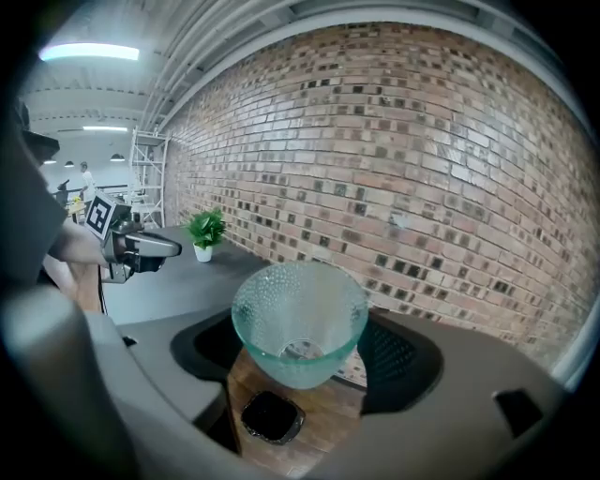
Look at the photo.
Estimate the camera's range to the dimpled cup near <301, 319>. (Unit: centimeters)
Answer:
10.5 cm
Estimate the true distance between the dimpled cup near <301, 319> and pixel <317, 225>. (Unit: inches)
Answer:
22.0 in
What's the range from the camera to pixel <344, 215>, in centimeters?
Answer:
57.8 cm
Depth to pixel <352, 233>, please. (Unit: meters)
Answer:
0.576 m
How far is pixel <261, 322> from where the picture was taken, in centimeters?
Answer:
9.4 cm
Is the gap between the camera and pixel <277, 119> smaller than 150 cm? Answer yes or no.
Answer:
Yes
